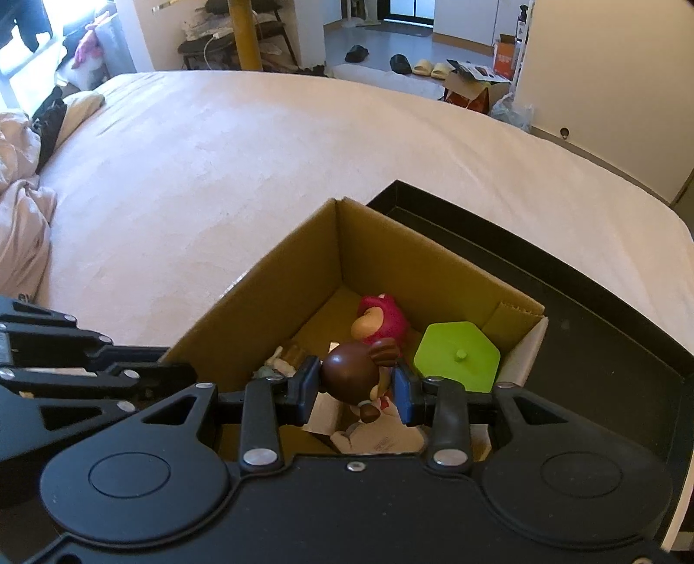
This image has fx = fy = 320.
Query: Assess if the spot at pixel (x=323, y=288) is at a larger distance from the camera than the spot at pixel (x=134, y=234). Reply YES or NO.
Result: NO
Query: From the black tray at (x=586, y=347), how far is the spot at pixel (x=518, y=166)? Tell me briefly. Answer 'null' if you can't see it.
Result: Roughly 25.6cm.
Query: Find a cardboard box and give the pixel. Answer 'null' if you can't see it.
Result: (x=304, y=277)
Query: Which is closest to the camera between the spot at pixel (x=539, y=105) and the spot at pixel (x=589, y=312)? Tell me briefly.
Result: The spot at pixel (x=589, y=312).
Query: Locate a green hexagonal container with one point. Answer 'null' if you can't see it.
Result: (x=456, y=355)
